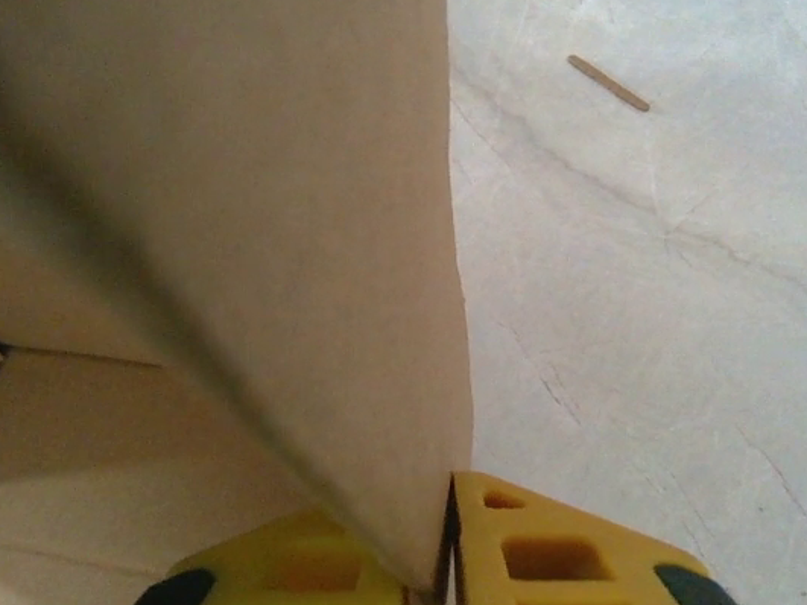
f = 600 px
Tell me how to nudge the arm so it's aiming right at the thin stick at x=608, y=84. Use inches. Right by 2.8 inches / up by 1.5 inches.
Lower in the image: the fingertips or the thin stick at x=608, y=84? The fingertips.
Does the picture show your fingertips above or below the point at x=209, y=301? Below.
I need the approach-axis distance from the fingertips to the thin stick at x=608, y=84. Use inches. 7.0 inches.
